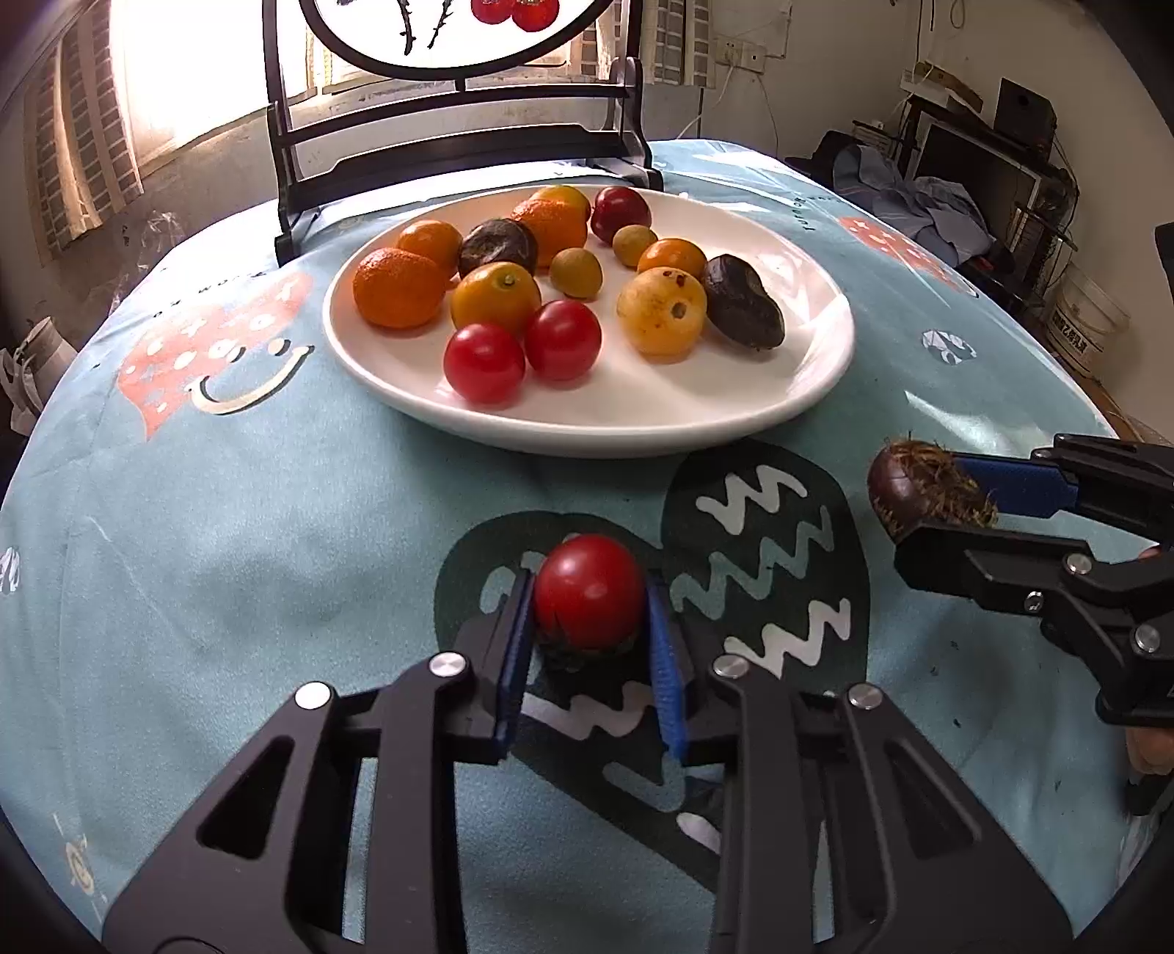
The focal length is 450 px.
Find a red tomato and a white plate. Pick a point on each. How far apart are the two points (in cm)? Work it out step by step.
Red tomato: pixel (483, 356), depth ≈ 14.8 cm
White plate: pixel (633, 409), depth ≈ 16.5 cm
Gap across the image ≈ 5.5 cm
Depth gap = 16.5 - 14.8 = 1.7 cm
Straight-line distance = √(gap across the image² + depth gap²) = √(5.5² + 1.7²) = 5.8 cm
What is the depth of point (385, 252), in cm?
17.5
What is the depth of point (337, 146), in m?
0.68
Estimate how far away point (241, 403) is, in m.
0.17
